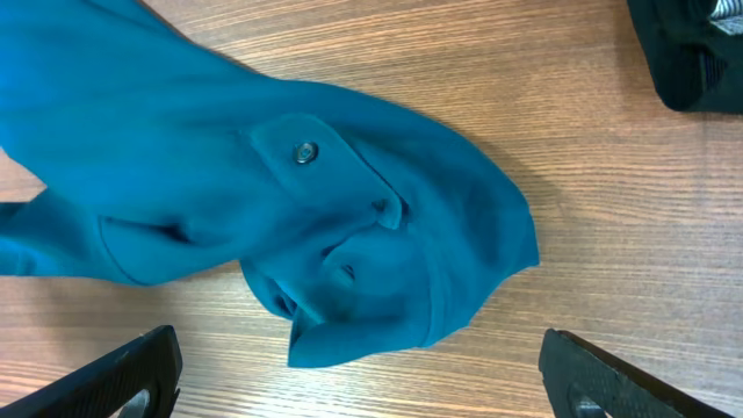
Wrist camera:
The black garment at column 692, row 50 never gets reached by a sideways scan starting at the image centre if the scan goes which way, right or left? left
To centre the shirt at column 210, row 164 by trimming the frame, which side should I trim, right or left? right
